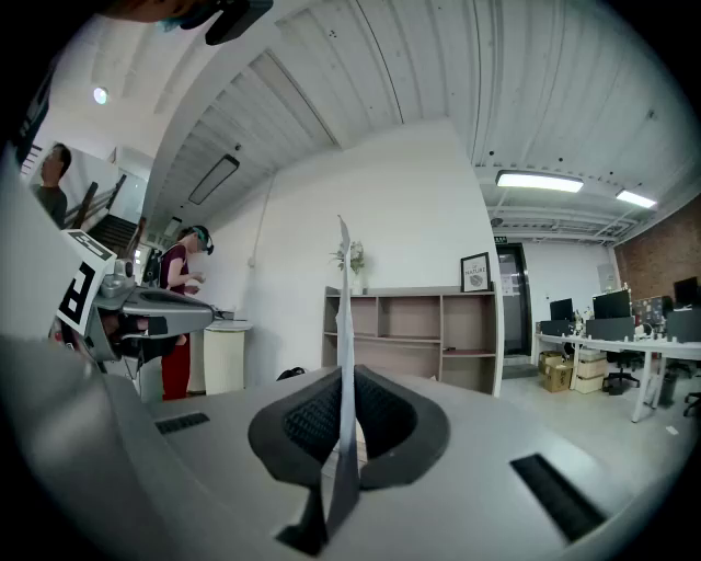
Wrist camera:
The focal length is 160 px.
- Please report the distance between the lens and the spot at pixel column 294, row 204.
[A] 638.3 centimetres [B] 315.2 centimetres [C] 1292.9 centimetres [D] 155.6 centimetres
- D
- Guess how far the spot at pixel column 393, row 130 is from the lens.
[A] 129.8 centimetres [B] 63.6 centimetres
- A
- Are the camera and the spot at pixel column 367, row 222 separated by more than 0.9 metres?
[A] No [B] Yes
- B
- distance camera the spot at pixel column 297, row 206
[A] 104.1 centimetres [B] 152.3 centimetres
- B
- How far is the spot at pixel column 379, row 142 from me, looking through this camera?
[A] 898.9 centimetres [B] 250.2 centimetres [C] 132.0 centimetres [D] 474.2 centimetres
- C
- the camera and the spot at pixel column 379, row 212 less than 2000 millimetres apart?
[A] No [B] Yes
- B
